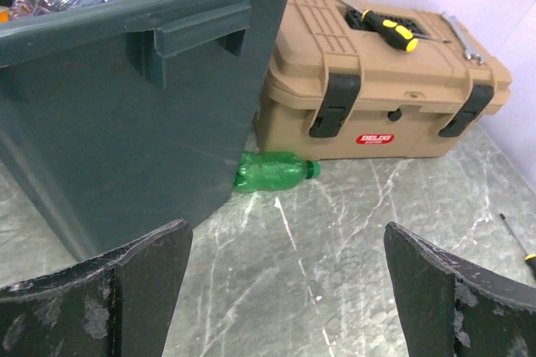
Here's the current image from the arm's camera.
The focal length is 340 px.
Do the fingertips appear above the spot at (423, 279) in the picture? Yes.
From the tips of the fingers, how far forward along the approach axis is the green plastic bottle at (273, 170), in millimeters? It's 273 millimeters.
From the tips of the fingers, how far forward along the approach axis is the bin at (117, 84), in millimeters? It's 90 millimeters.
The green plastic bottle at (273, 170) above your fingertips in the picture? Yes.
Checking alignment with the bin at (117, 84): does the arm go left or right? Confirmed: left.
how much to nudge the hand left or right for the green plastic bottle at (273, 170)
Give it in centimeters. From here, 4.0 centimeters to the left.
